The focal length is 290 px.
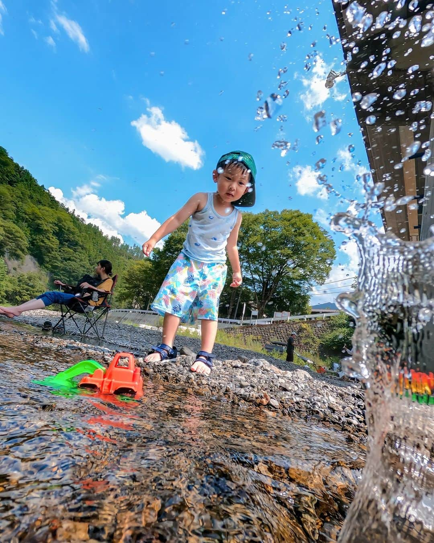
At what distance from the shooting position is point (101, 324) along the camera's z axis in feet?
38.6

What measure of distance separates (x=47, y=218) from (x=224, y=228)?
2087 inches

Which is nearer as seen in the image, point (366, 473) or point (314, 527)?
point (314, 527)

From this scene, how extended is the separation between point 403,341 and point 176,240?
106 ft

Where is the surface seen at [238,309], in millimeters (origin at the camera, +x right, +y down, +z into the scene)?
(2751, 4720, 36875)

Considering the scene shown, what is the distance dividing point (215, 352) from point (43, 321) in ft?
16.4

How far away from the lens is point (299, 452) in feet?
4.06

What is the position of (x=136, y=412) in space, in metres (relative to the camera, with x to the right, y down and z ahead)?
(-0.36, 0.63, 1.32)

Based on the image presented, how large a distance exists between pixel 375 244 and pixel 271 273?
29.0 m

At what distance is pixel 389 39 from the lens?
4480 millimetres

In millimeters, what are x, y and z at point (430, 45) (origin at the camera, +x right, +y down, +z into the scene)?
(3215, -3396, 4410)

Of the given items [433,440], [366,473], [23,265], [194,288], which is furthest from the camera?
[23,265]

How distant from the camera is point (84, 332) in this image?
661 centimetres

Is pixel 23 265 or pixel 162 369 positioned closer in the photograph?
pixel 162 369

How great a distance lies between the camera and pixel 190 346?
7.09 m

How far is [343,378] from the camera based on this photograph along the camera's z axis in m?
7.67

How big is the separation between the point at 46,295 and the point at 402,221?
35.8ft

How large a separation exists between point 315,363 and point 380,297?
12611 millimetres

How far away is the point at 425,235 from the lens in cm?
481

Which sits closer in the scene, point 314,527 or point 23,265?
point 314,527

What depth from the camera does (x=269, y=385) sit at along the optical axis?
2695mm

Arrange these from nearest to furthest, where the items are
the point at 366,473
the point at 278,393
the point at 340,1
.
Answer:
the point at 366,473, the point at 278,393, the point at 340,1

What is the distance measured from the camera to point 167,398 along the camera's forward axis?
176 centimetres
